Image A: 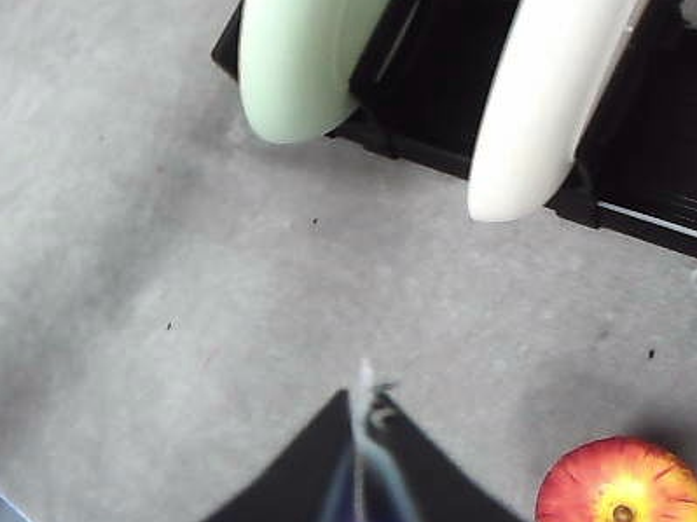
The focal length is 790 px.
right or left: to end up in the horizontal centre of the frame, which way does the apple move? left
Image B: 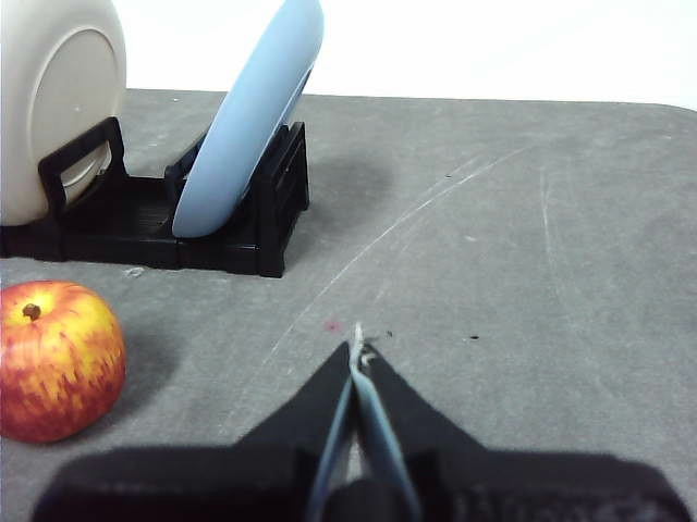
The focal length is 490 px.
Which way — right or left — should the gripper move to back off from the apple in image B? right
